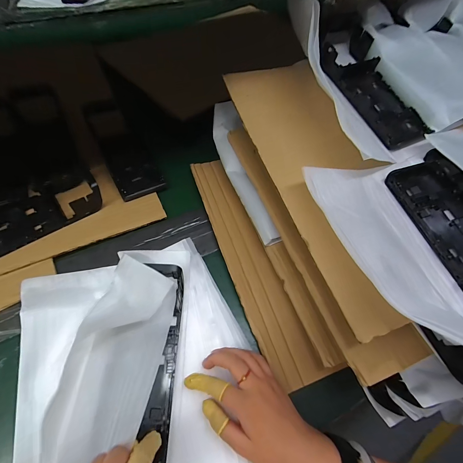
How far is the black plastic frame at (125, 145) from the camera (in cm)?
47.5
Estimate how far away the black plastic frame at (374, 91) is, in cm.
38.7
